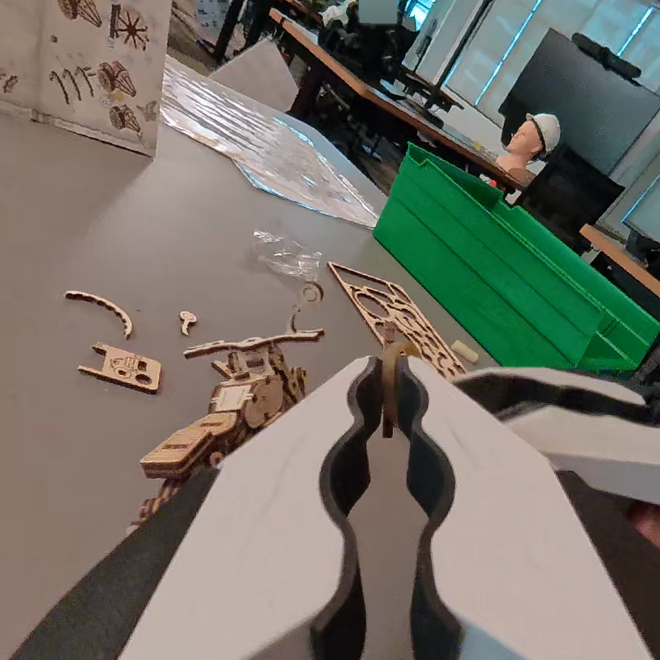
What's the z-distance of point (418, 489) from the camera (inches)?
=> 4.1 in
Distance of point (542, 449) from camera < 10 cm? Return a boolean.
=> false
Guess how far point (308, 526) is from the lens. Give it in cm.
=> 8.1 cm
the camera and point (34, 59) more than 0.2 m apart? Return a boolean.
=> true
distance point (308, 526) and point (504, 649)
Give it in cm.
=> 3.4 cm
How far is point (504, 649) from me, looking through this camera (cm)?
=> 5.9 cm
